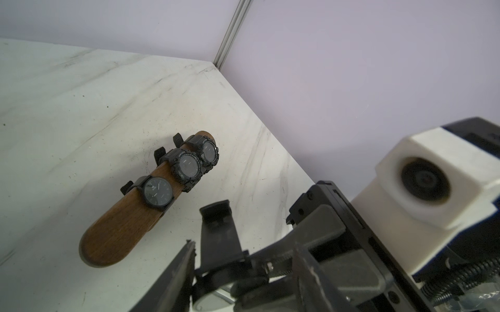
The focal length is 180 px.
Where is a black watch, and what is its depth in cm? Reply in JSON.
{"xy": [153, 186], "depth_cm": 23.9}
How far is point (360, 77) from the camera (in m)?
0.55
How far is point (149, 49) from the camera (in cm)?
56.5
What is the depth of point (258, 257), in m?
0.10
